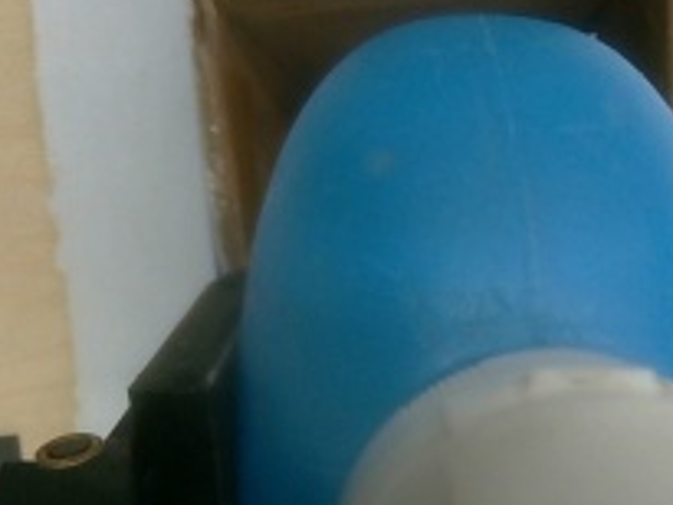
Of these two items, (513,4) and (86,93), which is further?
(86,93)

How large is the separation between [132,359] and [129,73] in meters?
0.128

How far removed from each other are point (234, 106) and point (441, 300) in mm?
105

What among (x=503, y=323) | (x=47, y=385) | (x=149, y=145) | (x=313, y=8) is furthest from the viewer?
(x=47, y=385)

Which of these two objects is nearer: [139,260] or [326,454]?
[326,454]

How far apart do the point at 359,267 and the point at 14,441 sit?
1.104 feet

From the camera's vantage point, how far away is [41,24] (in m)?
0.338

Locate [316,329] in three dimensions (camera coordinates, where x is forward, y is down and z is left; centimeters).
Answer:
(7.5, 0.8, 0.2)

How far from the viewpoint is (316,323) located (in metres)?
0.075

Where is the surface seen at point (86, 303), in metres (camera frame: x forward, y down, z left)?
(0.339, 0.024, 0.113)

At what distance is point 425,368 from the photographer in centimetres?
6.8

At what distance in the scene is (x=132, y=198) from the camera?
33.2 cm

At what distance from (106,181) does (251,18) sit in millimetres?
192

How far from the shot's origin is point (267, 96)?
0.631 feet

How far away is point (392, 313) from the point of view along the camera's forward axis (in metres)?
0.071

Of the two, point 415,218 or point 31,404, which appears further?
point 31,404

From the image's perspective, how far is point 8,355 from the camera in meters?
0.357

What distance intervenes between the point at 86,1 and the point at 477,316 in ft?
1.031

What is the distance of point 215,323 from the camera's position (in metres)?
0.092

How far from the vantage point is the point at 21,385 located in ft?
1.169

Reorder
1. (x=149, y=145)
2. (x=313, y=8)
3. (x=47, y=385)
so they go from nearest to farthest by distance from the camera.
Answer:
(x=313, y=8) → (x=149, y=145) → (x=47, y=385)

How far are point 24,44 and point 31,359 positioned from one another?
14.7 centimetres

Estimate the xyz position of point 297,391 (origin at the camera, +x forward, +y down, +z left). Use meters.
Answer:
(0.075, 0.015, 0.004)
